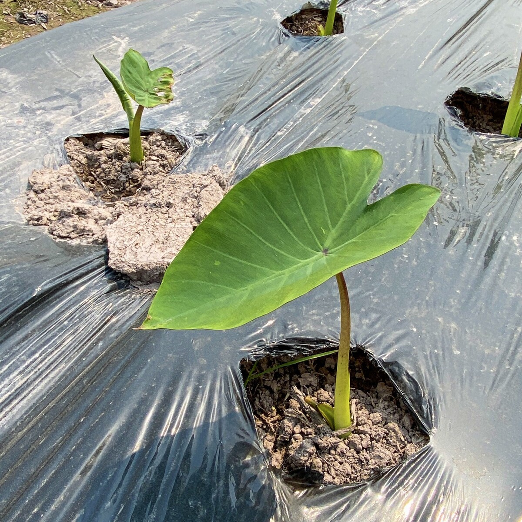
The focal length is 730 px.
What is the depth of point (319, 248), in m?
0.476
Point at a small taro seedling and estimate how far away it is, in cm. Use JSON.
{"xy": [289, 245], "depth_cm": 47.8}
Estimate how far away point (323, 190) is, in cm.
49.0
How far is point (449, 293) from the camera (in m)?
0.638
